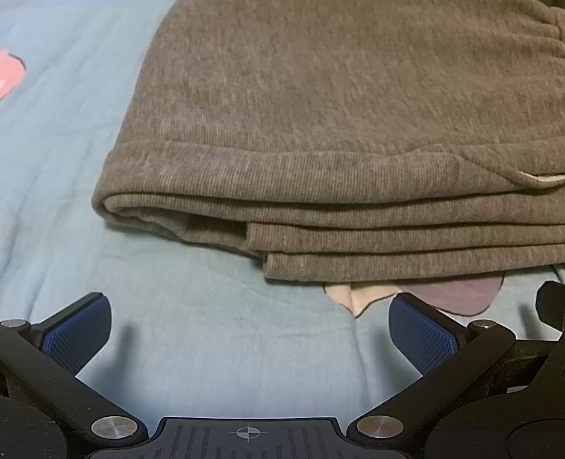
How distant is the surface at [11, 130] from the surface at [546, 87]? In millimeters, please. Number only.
338
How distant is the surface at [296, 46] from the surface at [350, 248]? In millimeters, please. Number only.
133
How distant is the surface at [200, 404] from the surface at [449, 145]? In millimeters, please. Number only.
157
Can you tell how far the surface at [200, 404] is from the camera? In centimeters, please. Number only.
16.6
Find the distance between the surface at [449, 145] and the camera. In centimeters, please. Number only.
20.0
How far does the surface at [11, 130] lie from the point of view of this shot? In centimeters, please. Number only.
23.7
